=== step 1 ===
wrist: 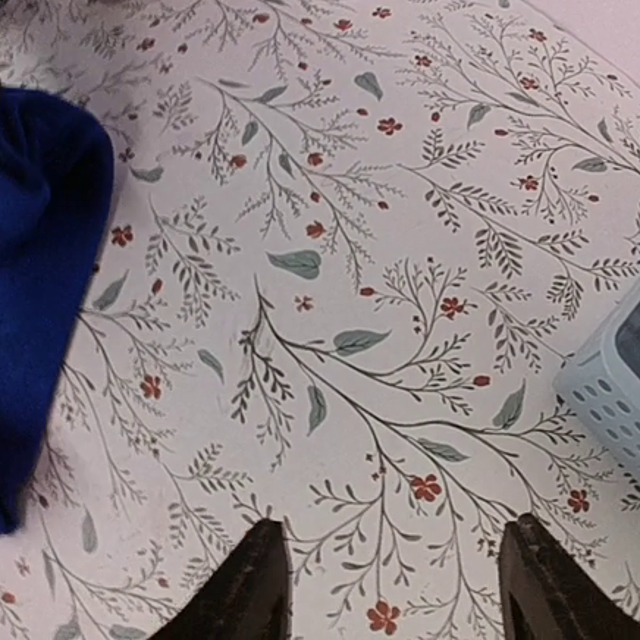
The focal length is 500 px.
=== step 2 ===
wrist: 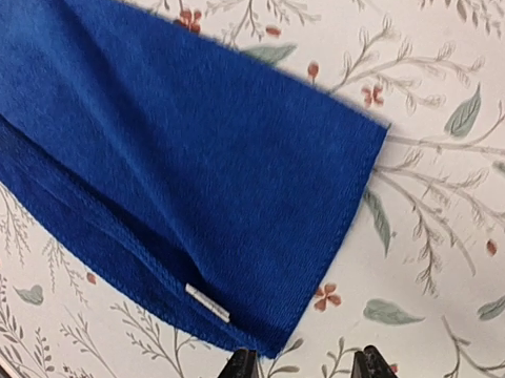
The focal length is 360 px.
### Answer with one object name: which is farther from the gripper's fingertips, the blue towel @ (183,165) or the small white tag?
The blue towel

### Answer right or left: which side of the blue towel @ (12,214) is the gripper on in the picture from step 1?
Right

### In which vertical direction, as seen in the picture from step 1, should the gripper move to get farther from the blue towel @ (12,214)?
Down

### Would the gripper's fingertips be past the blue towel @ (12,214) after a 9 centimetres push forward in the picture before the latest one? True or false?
False

